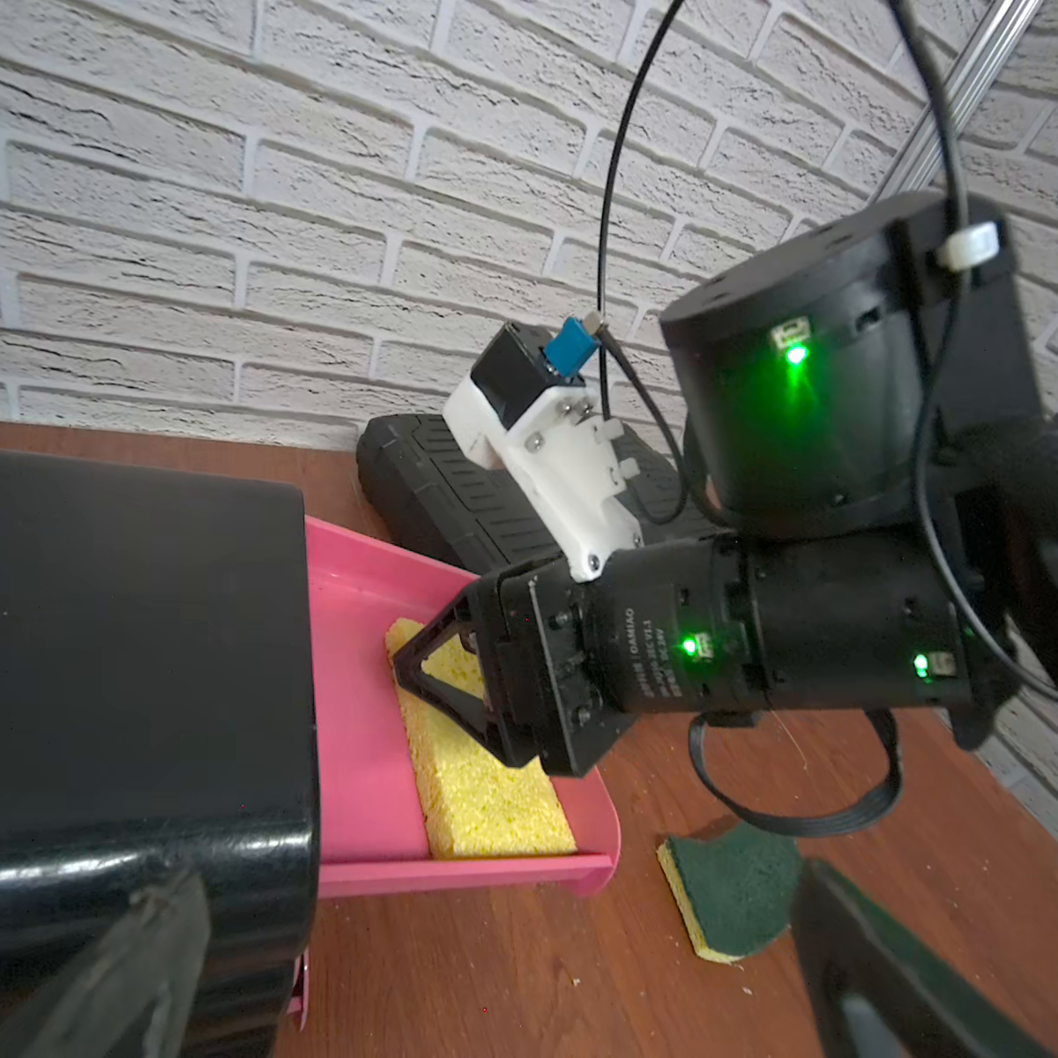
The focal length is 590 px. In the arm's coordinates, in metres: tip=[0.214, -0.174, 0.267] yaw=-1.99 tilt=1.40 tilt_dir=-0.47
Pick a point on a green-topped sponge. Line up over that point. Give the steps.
Green-topped sponge: at (733, 875)
Going straight down, the gripper lands at: (389, 1055)
Error right in the image ≈ 0.239 m
Error up in the image ≈ 0.144 m
Image right, in the arm's axes = (cos(yaw), sin(yaw)) = (cos(-1.99), sin(-1.99)) = (-0.407, -0.913)
Image up, in the arm's axes = (-sin(yaw), cos(yaw)) = (0.913, -0.407)
Move = error right × image right + error up × image up = 0.239 × (-0.407, -0.913) + 0.144 × (0.913, -0.407) = (0.034, -0.277) m
Goal = tip + move = (0.214, -0.174) + (0.034, -0.277) = (0.248, -0.451) m
Length of the move = √(0.034² + (-0.277)²) = 0.279 m
Lined up before the move (within 0.02 m)? 0.279 ≥ 0.02, so no
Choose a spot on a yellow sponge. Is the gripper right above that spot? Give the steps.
Yellow sponge: at (492, 806)
Going straight down, the gripper lands at: (389, 1055)
Error right in the image ≈ 0.046 m
Error up in the image ≈ 0.107 m
Image right, in the arm's axes = (cos(yaw), sin(yaw)) = (cos(-1.99), sin(-1.99)) = (-0.407, -0.913)
Image up, in the arm's axes = (-sin(yaw), cos(yaw)) = (0.913, -0.407)
Move = error right × image right + error up × image up = 0.046 × (-0.407, -0.913) + 0.107 × (0.913, -0.407) = (0.079, -0.086) m
Goal = tip + move = (0.214, -0.174) + (0.079, -0.086) = (0.293, -0.260) m
Length of the move = √(0.079² + (-0.086)²) = 0.117 m
Lined up (within 0.02 m)? 0.117 ≥ 0.02, so no
